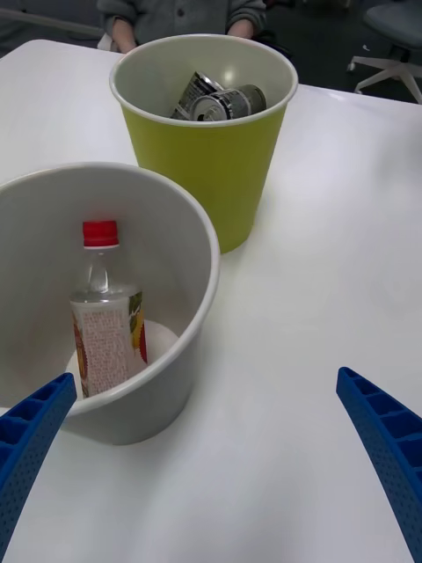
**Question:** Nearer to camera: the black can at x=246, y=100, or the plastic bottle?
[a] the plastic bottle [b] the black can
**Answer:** a

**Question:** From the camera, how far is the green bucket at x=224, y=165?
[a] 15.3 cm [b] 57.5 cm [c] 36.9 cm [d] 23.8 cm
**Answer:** c

